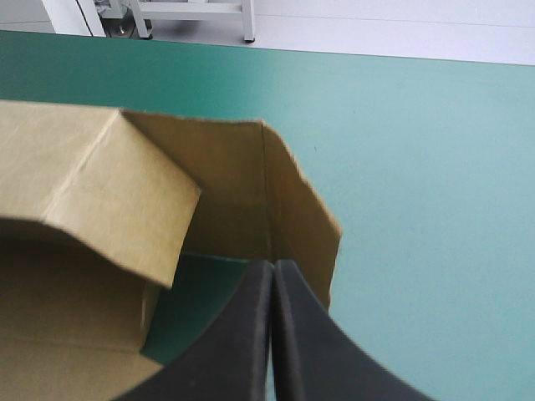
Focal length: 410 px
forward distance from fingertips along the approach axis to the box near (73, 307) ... 210 mm
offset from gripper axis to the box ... left 178 mm / down 168 mm
